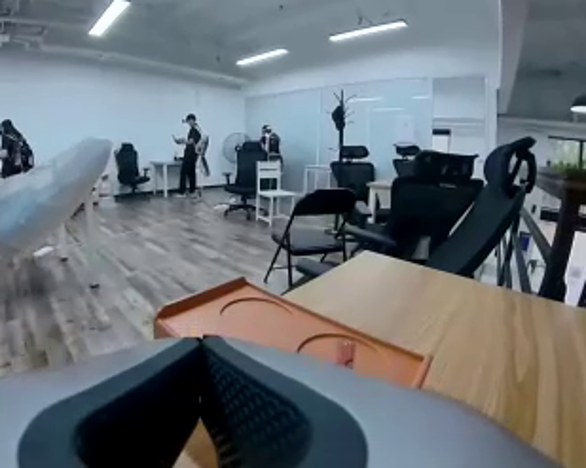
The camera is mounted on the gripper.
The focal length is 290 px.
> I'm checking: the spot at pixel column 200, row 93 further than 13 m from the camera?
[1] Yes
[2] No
2
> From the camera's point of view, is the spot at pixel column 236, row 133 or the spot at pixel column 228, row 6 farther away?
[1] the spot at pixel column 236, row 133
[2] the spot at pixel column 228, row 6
1
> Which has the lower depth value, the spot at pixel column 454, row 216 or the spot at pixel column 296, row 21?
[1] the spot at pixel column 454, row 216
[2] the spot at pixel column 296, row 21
1
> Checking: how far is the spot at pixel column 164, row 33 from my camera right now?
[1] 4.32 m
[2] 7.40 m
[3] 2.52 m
1
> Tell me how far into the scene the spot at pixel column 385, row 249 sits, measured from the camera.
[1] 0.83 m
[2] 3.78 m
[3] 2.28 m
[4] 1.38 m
4
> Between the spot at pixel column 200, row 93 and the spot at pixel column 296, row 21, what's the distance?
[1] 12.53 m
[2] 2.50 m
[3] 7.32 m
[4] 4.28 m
2
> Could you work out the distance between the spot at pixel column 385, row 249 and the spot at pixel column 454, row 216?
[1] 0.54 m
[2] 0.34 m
1
